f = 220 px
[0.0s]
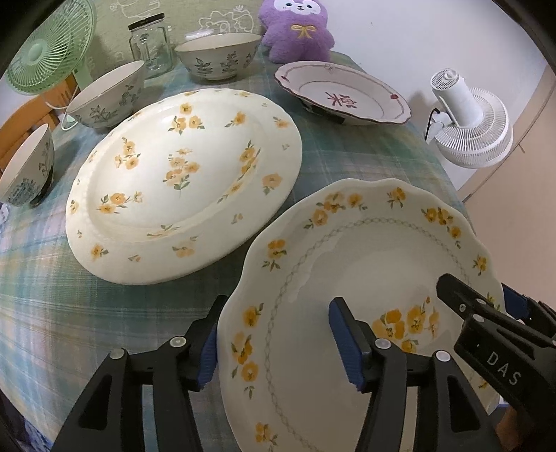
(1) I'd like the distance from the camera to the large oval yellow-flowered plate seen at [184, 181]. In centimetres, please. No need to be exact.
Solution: 16
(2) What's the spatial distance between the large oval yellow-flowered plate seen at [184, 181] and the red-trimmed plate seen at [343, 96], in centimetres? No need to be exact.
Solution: 24
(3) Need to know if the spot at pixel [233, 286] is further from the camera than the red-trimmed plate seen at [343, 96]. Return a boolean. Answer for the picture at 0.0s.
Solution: false
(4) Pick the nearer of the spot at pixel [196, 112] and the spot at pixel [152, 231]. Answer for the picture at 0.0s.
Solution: spot at pixel [152, 231]
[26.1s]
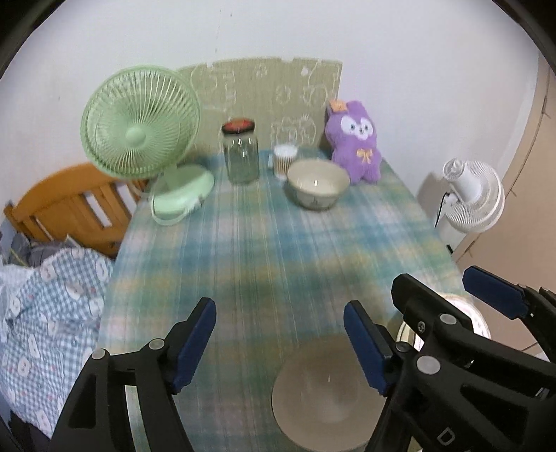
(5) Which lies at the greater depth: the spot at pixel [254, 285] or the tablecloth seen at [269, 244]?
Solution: tablecloth seen at [269, 244]
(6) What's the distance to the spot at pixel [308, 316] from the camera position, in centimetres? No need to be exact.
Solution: 29
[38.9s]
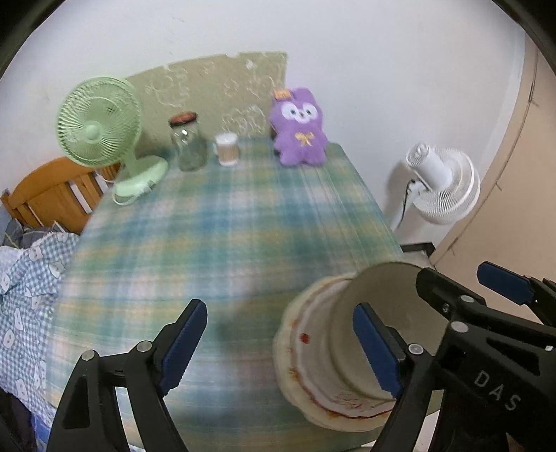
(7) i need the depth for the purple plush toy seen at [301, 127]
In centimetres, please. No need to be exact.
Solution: 49
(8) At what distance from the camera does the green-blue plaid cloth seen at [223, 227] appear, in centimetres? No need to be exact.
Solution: 39
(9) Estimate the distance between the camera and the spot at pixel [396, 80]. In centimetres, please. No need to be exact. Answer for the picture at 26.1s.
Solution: 44
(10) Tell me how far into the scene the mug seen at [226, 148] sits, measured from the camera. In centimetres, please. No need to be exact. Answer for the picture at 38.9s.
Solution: 49
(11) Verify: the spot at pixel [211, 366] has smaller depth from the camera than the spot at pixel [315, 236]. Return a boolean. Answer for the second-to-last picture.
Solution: true
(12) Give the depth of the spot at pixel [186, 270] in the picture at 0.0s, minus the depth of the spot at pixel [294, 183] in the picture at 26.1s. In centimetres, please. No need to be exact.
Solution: -29
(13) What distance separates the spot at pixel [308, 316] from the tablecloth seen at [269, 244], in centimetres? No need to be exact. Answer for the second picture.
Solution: 14
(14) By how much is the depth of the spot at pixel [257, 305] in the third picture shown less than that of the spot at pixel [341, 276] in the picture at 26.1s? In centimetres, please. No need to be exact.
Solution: 5
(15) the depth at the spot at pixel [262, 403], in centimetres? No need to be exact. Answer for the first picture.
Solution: 8
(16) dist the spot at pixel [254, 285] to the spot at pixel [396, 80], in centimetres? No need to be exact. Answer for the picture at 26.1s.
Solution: 64
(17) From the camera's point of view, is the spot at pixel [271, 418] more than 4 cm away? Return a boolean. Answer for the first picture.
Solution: true
